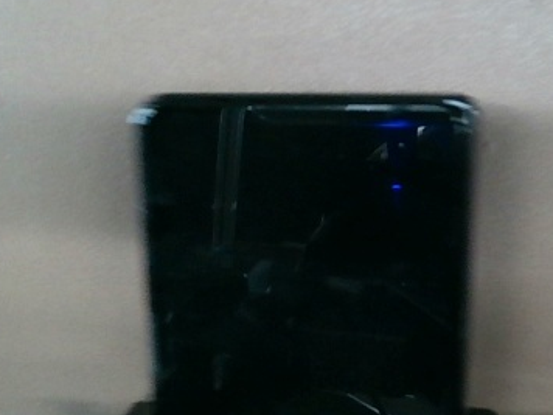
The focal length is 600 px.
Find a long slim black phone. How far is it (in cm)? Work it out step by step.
Position in the image: (309, 215)
Edges: (154, 329), (463, 329)
Apparent size = 463 - 154 = 309 px
Real size: about 6.6 cm
Distance from the camera = focal length * real size / apparent size = 600 * 6.6 / 309 = 12.8 cm
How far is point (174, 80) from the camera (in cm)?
12.8
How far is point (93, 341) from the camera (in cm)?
14.3
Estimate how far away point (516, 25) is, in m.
0.121
